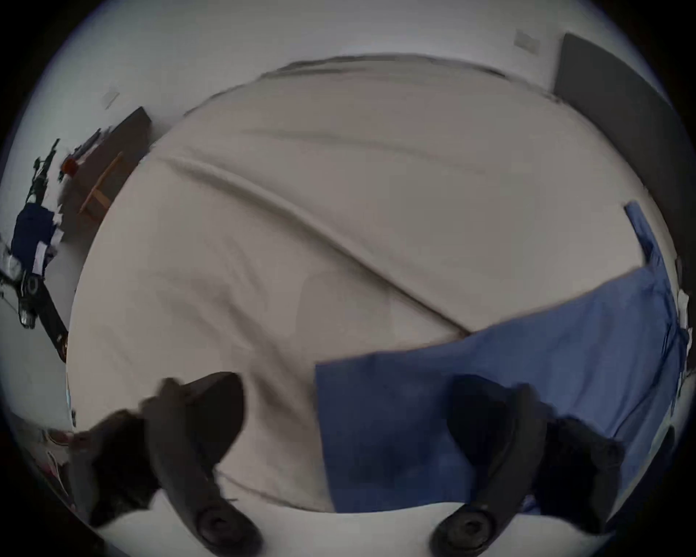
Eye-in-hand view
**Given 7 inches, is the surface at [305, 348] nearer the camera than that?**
yes

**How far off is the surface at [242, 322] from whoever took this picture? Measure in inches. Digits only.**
4.7

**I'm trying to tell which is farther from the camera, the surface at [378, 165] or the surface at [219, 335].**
surface at [378, 165]

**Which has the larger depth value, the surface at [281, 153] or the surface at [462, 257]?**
surface at [281, 153]

